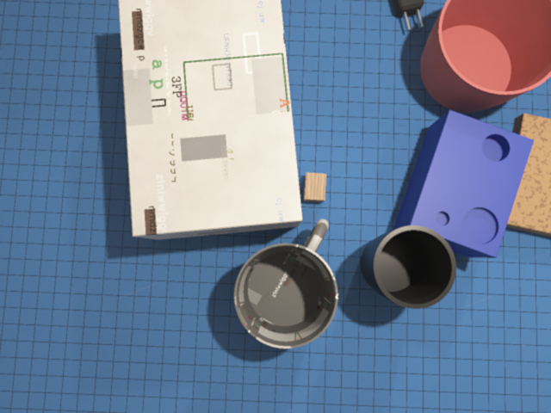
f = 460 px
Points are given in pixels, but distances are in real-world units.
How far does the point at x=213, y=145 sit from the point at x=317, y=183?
4.3 inches

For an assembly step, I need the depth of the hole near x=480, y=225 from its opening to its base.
0.2 inches

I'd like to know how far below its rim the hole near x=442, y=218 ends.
0.2 inches

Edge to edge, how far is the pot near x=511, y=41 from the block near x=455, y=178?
0.7 inches

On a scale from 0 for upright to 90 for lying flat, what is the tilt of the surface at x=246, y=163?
90 degrees

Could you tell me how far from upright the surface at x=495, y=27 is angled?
9 degrees

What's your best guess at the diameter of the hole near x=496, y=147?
0.9 inches

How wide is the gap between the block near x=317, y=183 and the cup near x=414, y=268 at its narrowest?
2.2 inches

